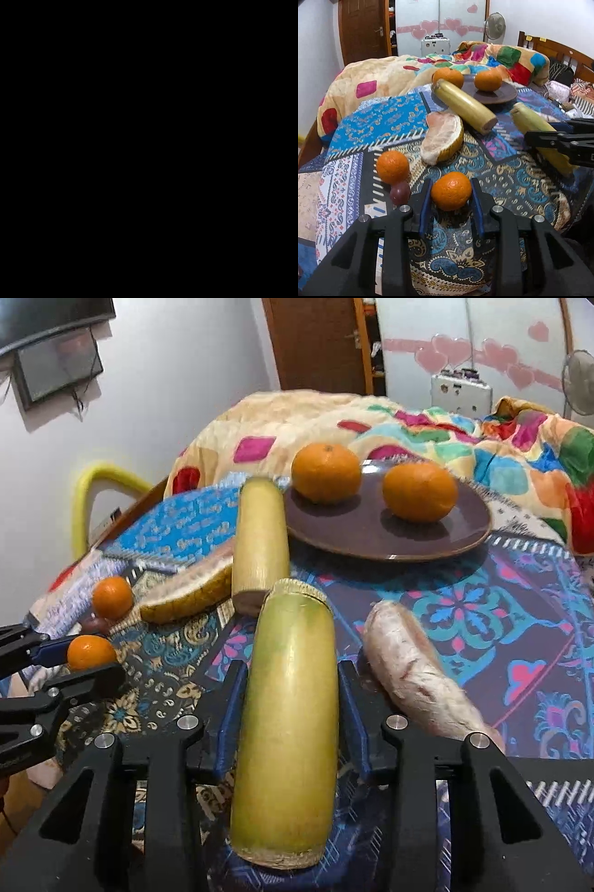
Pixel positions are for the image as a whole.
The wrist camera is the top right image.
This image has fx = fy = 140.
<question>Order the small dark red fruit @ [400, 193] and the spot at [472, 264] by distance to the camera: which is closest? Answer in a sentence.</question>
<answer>The spot at [472, 264] is closer.</answer>
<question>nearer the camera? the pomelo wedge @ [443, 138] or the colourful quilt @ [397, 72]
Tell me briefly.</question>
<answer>The pomelo wedge.</answer>
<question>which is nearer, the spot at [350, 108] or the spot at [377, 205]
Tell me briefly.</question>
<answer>The spot at [377, 205].</answer>
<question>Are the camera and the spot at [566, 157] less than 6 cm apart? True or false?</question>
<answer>False.</answer>
